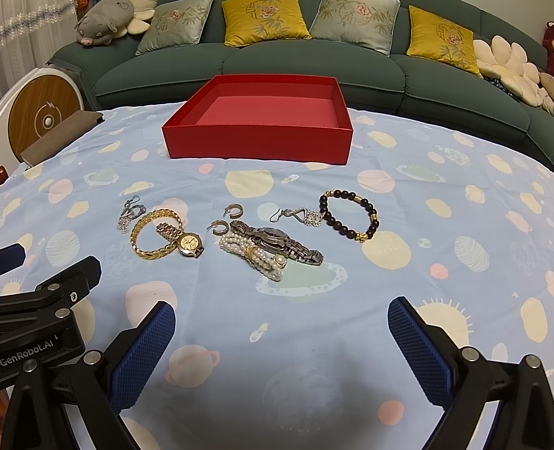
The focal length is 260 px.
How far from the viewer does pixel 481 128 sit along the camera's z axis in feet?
2.59

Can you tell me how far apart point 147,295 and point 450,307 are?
0.26 metres

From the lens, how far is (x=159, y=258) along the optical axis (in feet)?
0.73

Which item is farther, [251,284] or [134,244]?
[134,244]

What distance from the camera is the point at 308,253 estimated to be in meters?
0.22

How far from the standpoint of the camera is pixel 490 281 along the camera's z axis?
19.3cm

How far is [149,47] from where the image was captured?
3.535ft

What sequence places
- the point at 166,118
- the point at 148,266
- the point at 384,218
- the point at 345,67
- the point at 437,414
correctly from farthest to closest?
the point at 345,67 → the point at 166,118 → the point at 384,218 → the point at 148,266 → the point at 437,414

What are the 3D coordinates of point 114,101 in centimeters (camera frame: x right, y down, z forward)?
(-77.7, -58.9, 97.2)

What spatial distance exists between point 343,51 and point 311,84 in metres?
0.64

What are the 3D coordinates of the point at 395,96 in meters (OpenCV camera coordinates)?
(0.445, -0.484, 0.830)

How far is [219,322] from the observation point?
0.601 feet

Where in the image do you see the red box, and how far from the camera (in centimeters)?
(258,142), 30.4 centimeters

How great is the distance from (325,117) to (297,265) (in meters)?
0.29

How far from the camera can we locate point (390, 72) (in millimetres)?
796

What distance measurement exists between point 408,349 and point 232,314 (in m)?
0.14

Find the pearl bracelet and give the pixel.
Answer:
(254, 255)

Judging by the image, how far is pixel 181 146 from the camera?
0.32m

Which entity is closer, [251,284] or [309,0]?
[251,284]
